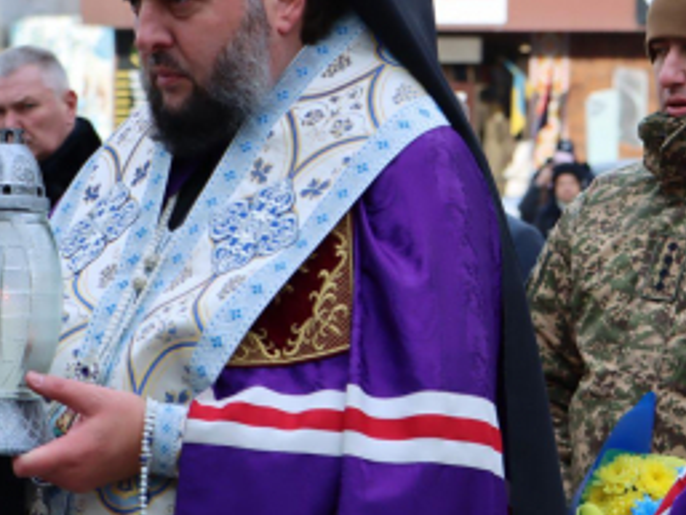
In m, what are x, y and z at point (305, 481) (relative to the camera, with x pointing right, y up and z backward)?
(-0.05, -0.30, -2.66)

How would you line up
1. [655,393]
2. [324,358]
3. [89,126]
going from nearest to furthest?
[324,358], [655,393], [89,126]

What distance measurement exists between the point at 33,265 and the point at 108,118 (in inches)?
1187

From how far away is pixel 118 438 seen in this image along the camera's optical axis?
2691 mm

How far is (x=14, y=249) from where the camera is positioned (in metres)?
2.72

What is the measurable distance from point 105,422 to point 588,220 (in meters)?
1.93

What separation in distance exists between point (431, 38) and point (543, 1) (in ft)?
91.5

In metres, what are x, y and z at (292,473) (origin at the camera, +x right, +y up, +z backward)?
(-0.07, -0.29, -2.66)

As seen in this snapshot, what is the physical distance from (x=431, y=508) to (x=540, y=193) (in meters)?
13.0

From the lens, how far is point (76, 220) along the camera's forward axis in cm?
318

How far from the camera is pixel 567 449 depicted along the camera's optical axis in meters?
4.37

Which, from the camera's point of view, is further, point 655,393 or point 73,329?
point 655,393

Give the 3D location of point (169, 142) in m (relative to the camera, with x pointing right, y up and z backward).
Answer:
(-0.26, 0.17, -3.01)

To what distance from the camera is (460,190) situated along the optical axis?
280cm

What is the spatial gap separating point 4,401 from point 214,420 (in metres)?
0.28

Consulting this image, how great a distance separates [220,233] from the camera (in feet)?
9.39

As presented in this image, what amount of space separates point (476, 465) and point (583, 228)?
1793 mm

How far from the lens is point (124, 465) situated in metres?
2.72

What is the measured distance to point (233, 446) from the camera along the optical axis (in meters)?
2.67

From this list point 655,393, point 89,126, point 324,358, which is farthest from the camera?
point 89,126

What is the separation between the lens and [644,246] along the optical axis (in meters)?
4.22

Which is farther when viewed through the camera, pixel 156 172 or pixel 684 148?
pixel 684 148

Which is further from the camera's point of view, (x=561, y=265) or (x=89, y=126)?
(x=89, y=126)
